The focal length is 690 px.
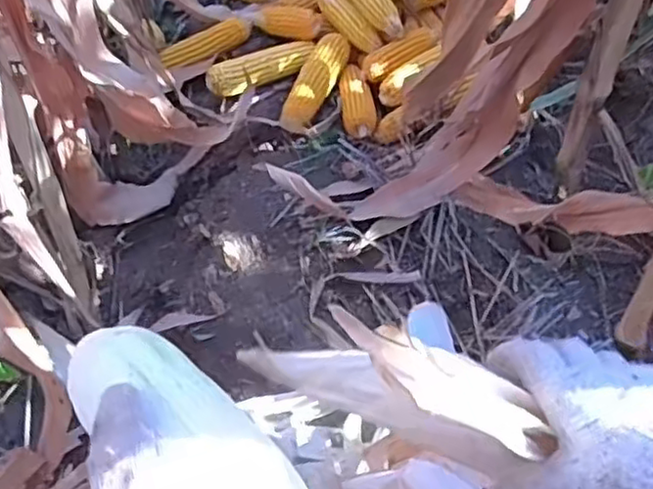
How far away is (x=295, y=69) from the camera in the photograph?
1.17m

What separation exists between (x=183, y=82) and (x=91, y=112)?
19.5 centimetres

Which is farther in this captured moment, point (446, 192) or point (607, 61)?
point (446, 192)

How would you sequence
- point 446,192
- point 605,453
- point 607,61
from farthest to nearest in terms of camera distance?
1. point 446,192
2. point 607,61
3. point 605,453

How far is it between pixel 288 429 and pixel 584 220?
0.41 metres

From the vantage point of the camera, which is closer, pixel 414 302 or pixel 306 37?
pixel 414 302

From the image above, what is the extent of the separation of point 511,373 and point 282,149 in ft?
2.41

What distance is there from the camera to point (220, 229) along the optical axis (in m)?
1.00

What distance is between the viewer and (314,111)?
1111mm

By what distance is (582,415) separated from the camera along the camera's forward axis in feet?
1.17

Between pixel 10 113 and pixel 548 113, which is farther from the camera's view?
pixel 548 113

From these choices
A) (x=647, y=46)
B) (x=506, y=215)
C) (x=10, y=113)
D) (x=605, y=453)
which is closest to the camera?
(x=605, y=453)

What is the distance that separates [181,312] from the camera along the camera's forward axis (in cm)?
92.4

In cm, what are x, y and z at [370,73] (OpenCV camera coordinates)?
(7.3, -28.3, 114.6)

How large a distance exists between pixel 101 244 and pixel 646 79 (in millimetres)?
931

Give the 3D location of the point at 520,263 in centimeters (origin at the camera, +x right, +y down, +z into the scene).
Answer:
(27.0, 2.7, 96.4)

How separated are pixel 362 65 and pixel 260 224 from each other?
1.179 ft

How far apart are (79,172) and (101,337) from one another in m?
0.64

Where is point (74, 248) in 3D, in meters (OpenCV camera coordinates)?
(-0.311, 0.005, 0.857)

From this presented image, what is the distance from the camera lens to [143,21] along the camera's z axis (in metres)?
1.24

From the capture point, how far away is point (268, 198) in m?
1.04

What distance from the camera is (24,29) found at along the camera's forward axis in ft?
2.15

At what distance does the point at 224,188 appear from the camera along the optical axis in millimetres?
1063
